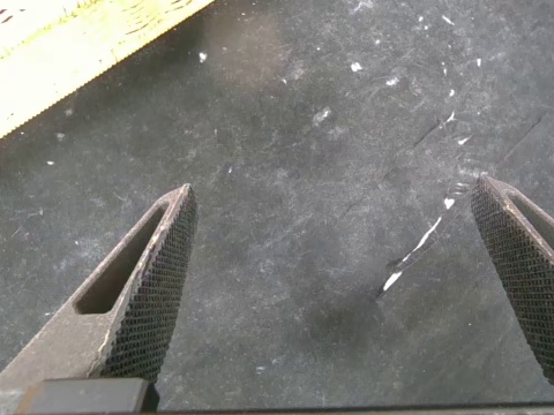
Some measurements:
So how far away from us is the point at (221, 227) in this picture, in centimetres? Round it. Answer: 25 cm, roughly.
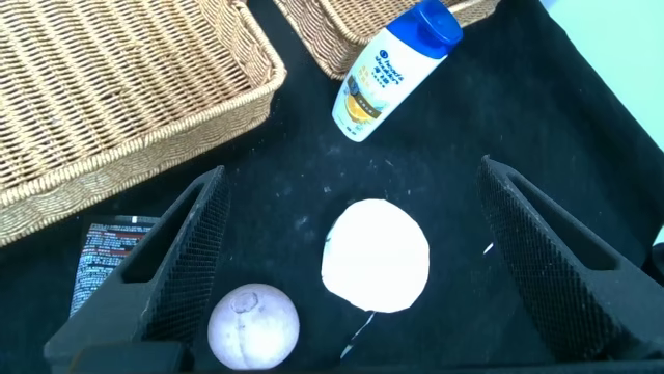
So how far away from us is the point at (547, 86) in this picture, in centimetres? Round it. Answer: 56 cm, roughly.
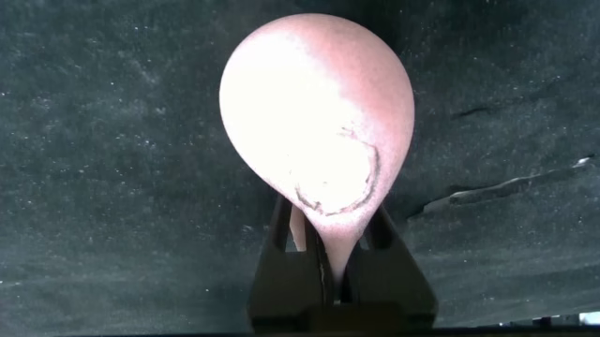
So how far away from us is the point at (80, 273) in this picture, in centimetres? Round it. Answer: 19 cm, roughly.
